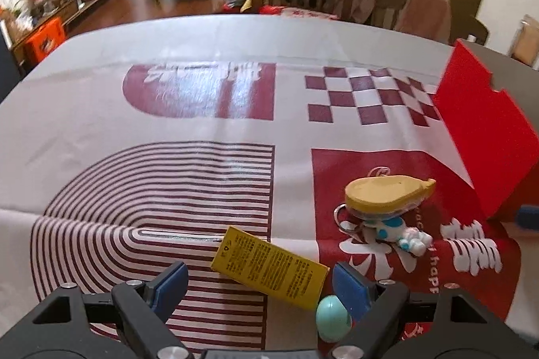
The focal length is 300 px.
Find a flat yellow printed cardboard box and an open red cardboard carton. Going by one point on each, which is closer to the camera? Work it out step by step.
Flat yellow printed cardboard box: at (268, 267), depth: about 18.2 cm
Open red cardboard carton: at (490, 137), depth: about 23.8 cm
Compare the depths: 18.2 < 23.8
Closer to the camera: flat yellow printed cardboard box
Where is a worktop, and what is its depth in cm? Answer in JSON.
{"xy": [65, 121], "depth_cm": 31.7}
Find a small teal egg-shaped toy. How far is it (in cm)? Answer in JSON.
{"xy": [332, 318], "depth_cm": 16.5}
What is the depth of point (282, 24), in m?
0.486
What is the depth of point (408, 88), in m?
0.361
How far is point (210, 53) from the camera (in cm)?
40.9
